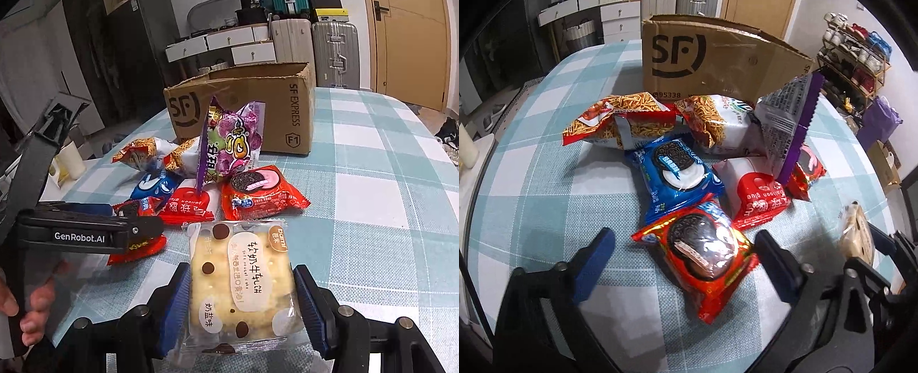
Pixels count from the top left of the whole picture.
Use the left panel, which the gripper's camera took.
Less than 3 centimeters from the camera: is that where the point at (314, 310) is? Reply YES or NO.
NO
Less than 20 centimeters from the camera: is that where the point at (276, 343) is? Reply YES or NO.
YES
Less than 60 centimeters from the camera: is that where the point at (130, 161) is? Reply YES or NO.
YES
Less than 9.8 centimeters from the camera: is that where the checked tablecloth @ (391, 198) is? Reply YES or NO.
NO
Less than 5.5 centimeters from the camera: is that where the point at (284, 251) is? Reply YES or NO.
NO
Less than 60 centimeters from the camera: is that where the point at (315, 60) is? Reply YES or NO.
NO
